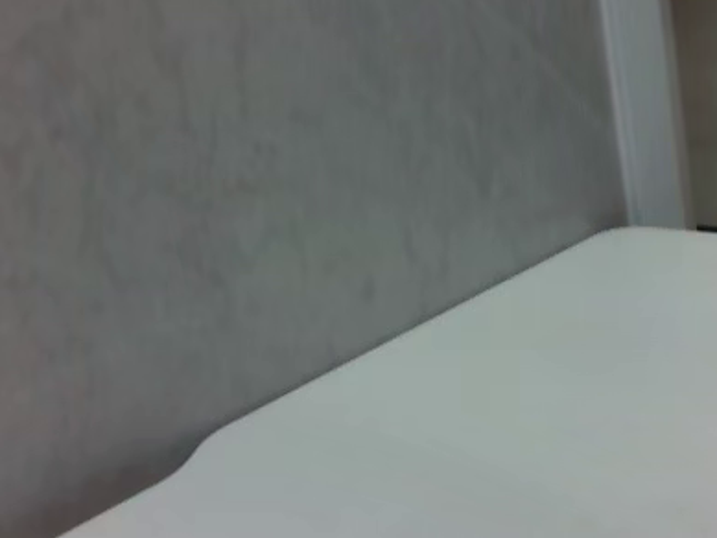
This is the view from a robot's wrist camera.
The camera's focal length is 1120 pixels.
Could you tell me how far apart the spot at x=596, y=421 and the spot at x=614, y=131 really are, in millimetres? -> 343
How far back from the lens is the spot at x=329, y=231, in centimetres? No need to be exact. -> 70
